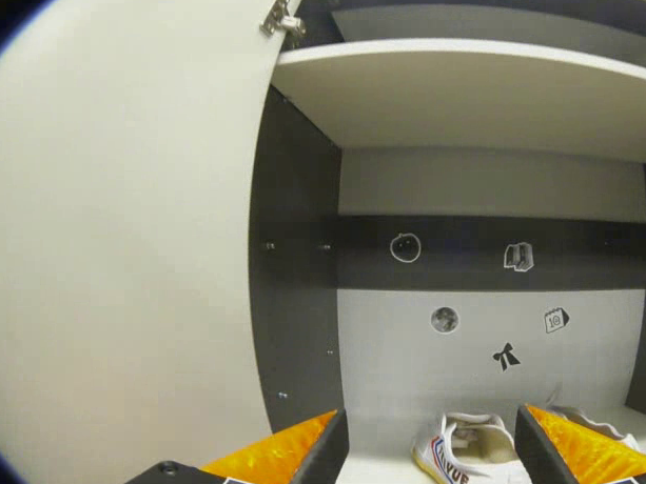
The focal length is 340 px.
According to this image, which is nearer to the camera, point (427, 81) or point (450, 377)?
point (427, 81)

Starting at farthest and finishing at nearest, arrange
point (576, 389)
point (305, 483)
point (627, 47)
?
point (576, 389) > point (627, 47) > point (305, 483)

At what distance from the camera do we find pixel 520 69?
21.2cm

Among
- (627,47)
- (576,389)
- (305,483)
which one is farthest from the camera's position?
(576,389)

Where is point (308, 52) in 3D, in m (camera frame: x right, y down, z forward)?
(-0.028, -0.179, 0.244)

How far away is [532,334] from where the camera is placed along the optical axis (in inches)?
15.43

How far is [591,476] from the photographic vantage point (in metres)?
0.053

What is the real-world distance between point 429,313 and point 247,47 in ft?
1.412

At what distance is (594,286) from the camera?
0.364m

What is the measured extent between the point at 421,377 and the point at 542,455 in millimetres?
390

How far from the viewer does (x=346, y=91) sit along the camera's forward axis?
30.3cm

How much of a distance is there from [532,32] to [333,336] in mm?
557

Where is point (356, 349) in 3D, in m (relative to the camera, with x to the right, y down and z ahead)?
(0.043, 0.178, 0.469)

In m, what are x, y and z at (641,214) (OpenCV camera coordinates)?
(0.468, -0.063, 0.338)

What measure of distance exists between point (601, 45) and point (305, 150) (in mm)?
437

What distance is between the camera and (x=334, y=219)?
47.4 centimetres

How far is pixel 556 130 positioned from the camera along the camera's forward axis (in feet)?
1.032

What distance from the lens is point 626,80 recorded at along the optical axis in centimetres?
16.6

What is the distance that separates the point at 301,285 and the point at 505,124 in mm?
322

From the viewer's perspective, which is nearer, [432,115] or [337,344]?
[432,115]

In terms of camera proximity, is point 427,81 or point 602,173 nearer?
point 427,81

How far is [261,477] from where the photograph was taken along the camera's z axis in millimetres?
86

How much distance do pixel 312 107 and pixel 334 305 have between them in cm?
29.6
